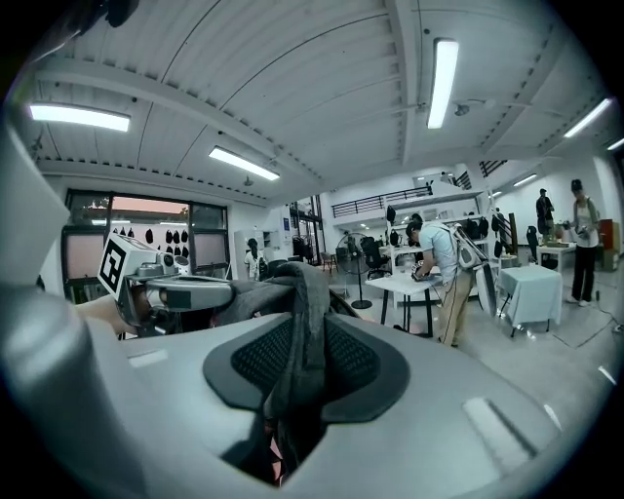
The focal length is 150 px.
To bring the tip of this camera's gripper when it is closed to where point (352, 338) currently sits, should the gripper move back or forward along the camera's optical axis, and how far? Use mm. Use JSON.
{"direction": "back", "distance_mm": 33}

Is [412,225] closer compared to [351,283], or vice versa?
[412,225]

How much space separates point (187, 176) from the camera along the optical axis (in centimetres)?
226.2

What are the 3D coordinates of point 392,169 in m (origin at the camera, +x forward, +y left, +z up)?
(2.773, -1.761, 1.606)

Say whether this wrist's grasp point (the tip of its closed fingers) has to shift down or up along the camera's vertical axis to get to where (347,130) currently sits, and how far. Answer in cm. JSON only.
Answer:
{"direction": "up", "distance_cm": 175.2}

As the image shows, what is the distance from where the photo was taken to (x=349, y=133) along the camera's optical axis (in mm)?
1939

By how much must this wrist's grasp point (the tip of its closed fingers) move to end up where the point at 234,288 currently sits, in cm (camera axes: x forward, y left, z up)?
(4.1, 7.8, 0.2)

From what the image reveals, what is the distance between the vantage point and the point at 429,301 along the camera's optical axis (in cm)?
134.1

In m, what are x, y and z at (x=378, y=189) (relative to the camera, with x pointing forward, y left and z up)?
(4.965, -2.473, 1.959)

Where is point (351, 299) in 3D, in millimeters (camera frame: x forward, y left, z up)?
(3016, -867, -1241)

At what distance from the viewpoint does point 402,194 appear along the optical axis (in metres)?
4.801

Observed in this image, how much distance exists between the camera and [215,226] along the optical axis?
10.748 ft

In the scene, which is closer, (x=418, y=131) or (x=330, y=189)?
(x=418, y=131)

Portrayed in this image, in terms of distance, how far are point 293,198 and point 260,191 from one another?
36.31 inches

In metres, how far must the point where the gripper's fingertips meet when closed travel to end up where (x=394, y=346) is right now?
0.069

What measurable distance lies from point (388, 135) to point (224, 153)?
2.516 meters

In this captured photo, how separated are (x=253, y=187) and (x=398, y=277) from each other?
358.3cm

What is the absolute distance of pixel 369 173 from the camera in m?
3.025

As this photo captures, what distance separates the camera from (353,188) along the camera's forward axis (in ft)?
17.202

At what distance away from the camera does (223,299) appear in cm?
13.8

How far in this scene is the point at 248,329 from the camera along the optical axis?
0.244 feet

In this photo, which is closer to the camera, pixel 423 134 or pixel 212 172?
pixel 423 134

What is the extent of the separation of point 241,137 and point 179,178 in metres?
1.818

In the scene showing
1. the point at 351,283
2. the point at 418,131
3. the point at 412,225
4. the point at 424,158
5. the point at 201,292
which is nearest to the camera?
the point at 201,292

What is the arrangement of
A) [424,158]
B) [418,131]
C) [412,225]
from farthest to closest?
[424,158] → [418,131] → [412,225]

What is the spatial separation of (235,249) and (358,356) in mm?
3837

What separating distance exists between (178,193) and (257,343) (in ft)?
11.979
